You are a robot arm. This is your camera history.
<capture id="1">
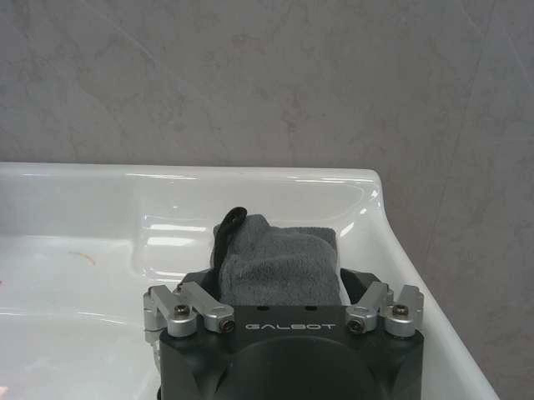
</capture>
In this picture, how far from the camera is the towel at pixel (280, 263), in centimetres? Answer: ~20.3 cm
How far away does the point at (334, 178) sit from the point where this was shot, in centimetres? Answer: ~29.2 cm
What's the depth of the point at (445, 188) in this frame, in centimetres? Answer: ~31.7 cm
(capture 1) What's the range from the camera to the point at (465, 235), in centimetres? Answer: ~34.0 cm
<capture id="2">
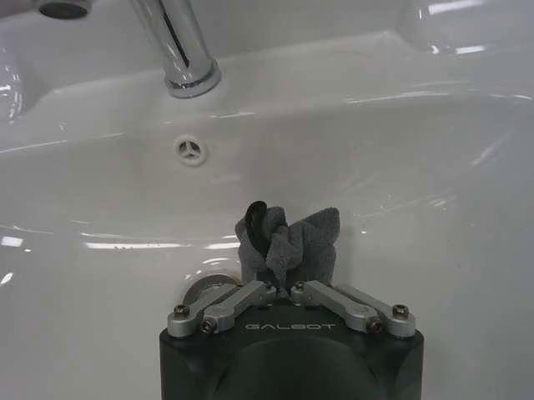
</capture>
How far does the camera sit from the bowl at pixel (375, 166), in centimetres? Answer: ~24.7 cm
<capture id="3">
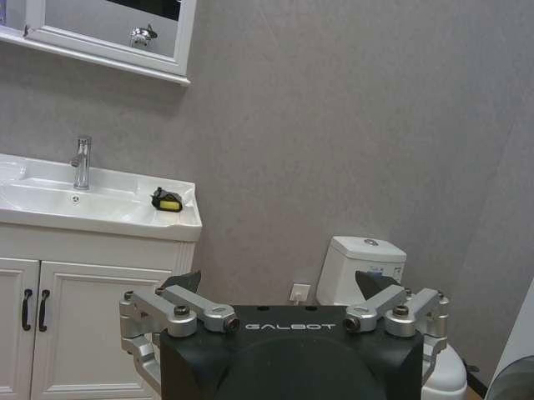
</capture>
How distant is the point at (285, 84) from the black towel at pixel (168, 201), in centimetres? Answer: ~66.5 cm
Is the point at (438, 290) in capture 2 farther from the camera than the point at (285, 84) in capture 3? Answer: no
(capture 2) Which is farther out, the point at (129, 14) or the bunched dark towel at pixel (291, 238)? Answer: the point at (129, 14)
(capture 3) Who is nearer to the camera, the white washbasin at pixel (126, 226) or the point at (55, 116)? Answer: the white washbasin at pixel (126, 226)
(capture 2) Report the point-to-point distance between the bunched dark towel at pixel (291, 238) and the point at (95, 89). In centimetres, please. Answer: ~26.1 cm
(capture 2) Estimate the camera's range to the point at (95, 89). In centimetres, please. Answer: ~32.7 cm
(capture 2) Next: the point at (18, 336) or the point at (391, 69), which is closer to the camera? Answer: the point at (391, 69)
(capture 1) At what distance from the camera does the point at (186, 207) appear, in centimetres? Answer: ~28.9 cm
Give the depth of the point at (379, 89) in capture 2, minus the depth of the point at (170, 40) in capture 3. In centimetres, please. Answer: -86.5 cm
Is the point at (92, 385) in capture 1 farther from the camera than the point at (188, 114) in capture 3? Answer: no
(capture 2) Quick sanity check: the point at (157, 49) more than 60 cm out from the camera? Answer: no
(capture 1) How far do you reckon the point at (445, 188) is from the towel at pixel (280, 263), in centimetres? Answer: ~21.0 cm
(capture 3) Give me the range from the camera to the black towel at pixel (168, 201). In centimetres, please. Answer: ~111.2 cm
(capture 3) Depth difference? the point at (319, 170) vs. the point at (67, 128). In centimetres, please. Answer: ~28.8 cm
